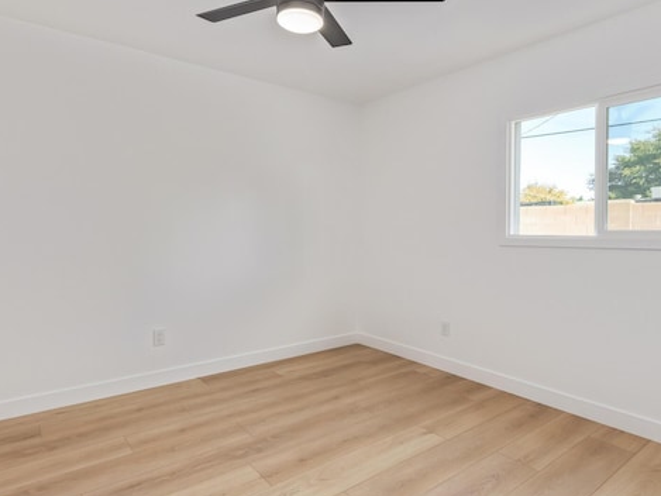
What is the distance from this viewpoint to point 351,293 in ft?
14.1

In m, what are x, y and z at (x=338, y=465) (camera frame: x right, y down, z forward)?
(0.05, 1.08, 2.12)

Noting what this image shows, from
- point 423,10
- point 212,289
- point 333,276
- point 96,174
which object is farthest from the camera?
point 333,276

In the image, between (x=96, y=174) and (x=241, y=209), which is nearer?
(x=96, y=174)

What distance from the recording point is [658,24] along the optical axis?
221cm

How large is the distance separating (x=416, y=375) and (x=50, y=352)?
2.60 metres

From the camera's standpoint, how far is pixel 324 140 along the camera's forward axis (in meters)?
4.01

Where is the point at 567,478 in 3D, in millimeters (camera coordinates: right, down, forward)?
(1139, 1101, 1993)

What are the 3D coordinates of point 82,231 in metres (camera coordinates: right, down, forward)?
(-1.65, -0.12, 2.83)

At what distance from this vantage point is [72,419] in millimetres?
2640

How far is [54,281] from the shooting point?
275cm

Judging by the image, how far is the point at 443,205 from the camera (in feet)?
11.3

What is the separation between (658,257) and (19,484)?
3431mm

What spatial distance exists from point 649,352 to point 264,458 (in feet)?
7.24

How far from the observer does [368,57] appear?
3017 mm

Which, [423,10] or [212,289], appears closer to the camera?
[423,10]

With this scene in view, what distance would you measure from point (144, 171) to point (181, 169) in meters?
0.26

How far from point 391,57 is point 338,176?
1371 mm

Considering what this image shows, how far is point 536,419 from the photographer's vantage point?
259 cm

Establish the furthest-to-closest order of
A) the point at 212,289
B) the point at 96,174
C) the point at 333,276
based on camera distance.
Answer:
1. the point at 333,276
2. the point at 212,289
3. the point at 96,174

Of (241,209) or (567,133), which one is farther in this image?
(241,209)

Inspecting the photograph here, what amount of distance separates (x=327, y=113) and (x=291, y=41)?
1264 mm

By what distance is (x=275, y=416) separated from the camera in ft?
8.80
